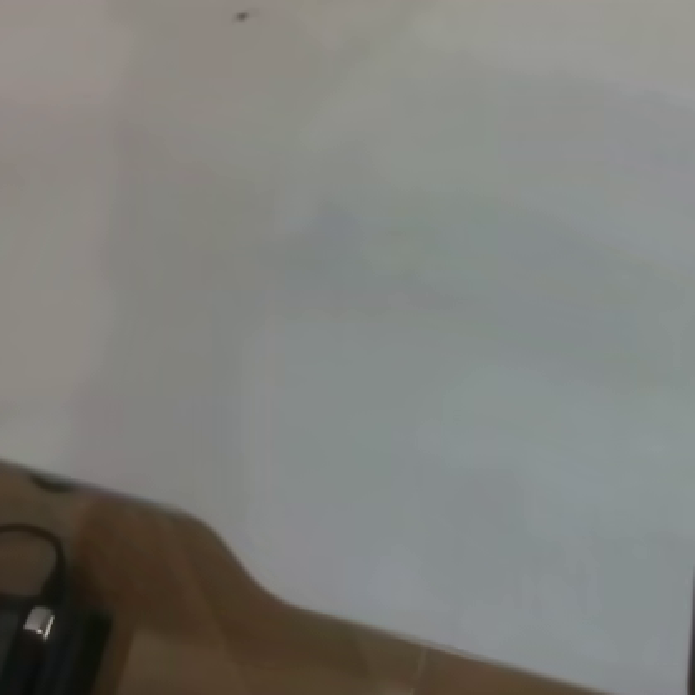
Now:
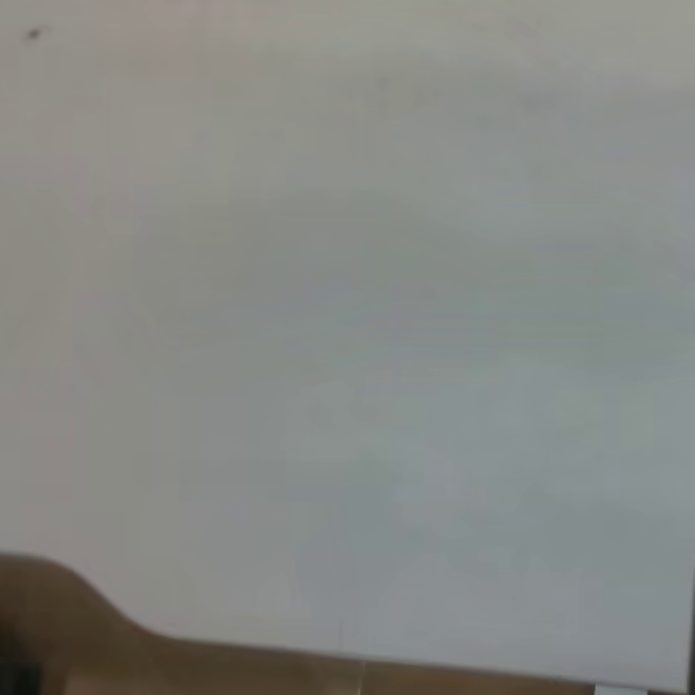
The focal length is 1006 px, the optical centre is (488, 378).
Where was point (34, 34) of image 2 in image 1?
[241, 16]
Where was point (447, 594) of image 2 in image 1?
[563, 610]
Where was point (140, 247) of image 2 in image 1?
[314, 232]
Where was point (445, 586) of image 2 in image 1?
[563, 602]
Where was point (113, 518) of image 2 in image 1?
[256, 484]
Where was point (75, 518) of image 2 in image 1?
[221, 478]
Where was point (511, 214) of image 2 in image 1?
[674, 248]
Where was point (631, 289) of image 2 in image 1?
out of view
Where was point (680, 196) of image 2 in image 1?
out of view
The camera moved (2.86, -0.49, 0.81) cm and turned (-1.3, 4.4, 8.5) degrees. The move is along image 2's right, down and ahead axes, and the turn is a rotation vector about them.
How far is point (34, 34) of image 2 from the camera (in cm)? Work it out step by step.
In image 1: (241, 16)
Lens distortion: small
With the camera's turn undone = (241, 16) rotated by (1.3, -4.4, -8.5) degrees = (100, 29)
Parallax in x = 100 - 34 = 66 px
Pixels from centre = 100 - 488 = -388 px
Depth = (focal length * move right - pixels from centre * move ahead) / parallax = (1006 * 2.86 - (-388) * 0.81) / 66 = (2877.16 - (-314.28)) / 66 = 3191.44 / 66 = 48.4 cm
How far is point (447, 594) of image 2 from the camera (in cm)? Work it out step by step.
In image 1: (563, 610)
Lens distortion: small
With the camera's turn undone = (563, 610) rotated by (1.3, -4.4, -8.5) degrees = (517, 577)
Parallax in x = 517 - 447 = 70 px
Pixels from centre = 517 - 488 = 29 px
Depth = (focal length * move right - pixels from centre * move ahead) / parallax = (1006 * 2.86 - 29 * 0.81) / 70 = (2877.16 - 23.49) / 70 = 2853.67 / 70 = 40.8 cm
